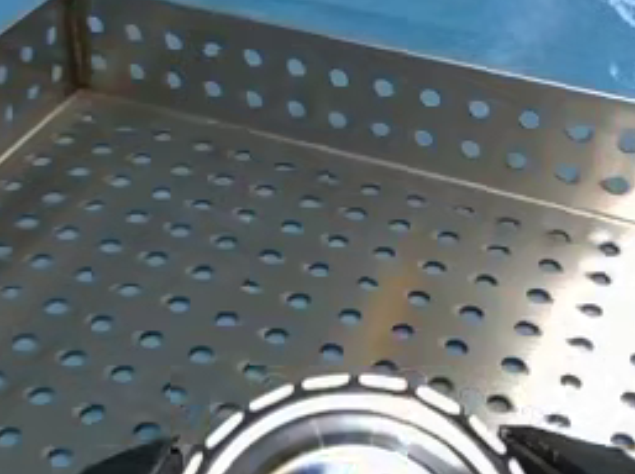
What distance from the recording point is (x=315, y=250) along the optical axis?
0.276 metres

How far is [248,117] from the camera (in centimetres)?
31.8

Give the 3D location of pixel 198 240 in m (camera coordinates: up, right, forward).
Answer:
(-0.001, -0.034, 0.277)

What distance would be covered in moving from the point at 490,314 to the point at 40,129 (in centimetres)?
15.6

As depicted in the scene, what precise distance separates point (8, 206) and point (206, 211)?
0.058 metres

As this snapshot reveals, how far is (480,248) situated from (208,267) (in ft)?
0.251

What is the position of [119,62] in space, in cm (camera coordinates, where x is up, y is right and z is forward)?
(5.7, -6.5, 32.4)

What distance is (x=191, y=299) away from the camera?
25.9 cm

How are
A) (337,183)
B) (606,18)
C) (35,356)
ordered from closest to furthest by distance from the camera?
(35,356)
(337,183)
(606,18)

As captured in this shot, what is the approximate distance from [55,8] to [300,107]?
8.5 centimetres

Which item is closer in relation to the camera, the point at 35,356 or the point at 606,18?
the point at 35,356

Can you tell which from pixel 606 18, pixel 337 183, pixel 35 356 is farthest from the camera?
pixel 606 18

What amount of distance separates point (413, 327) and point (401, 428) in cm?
16.2

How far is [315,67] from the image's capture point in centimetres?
30.2

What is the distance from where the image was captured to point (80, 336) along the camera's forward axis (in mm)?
246

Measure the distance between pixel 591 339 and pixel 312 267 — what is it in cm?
7.6

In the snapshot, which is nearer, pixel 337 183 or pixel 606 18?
pixel 337 183

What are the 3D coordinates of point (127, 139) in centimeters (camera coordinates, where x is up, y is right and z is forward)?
(3.1, -6.1, 31.2)

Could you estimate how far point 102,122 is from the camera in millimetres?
319

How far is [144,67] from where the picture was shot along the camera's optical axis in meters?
0.322

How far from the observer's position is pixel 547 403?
0.238 meters

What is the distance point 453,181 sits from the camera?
303 mm
